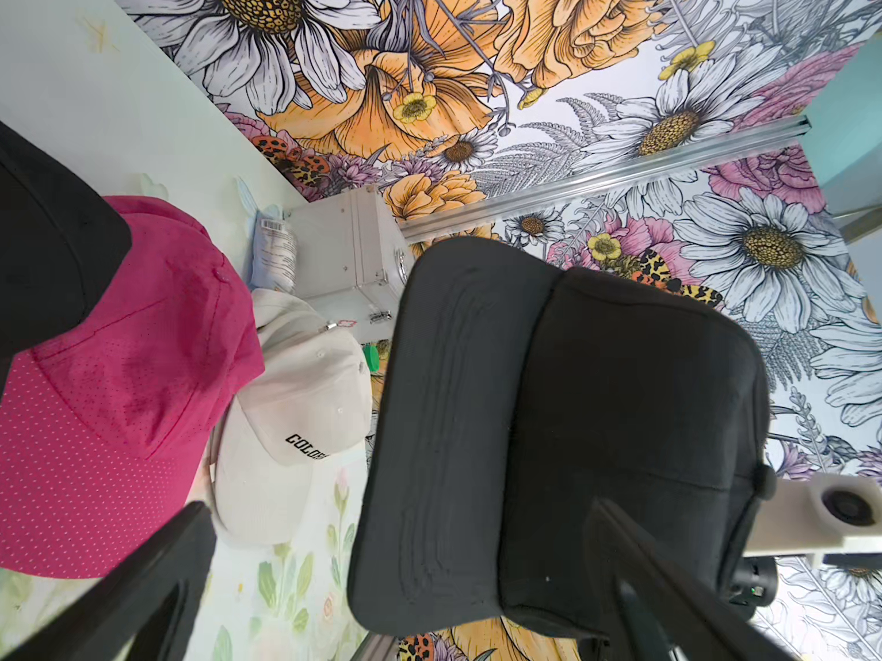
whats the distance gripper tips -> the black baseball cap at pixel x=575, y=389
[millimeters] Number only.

134

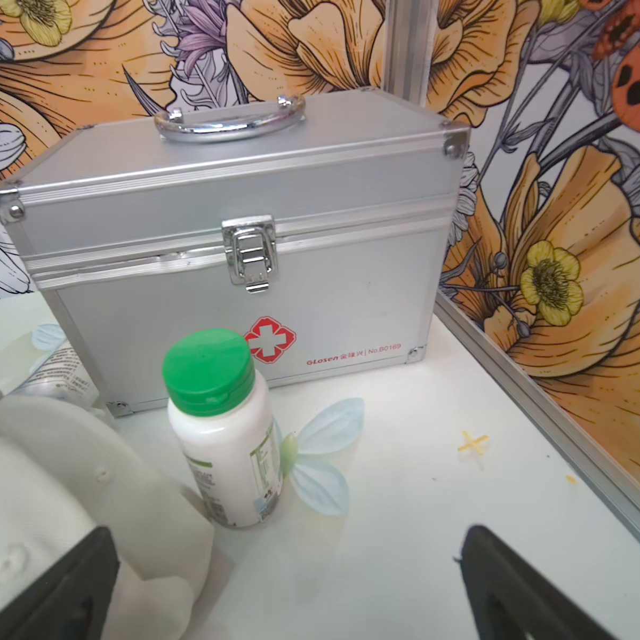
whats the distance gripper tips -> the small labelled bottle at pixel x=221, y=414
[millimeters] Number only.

73

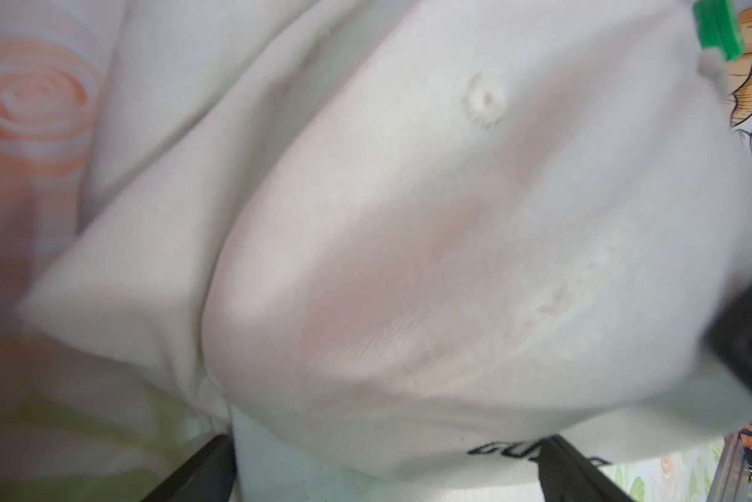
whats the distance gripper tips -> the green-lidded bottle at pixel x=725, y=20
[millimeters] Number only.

285

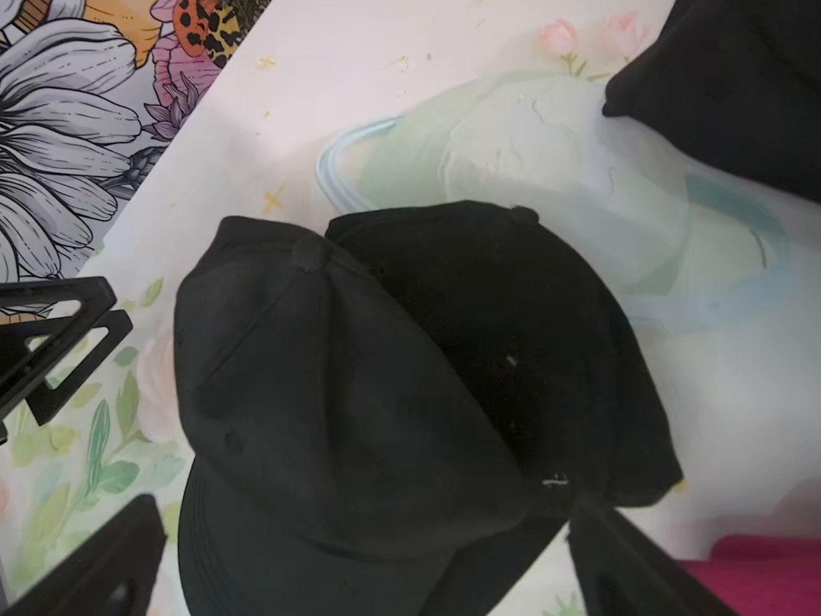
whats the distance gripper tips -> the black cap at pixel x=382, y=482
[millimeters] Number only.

66

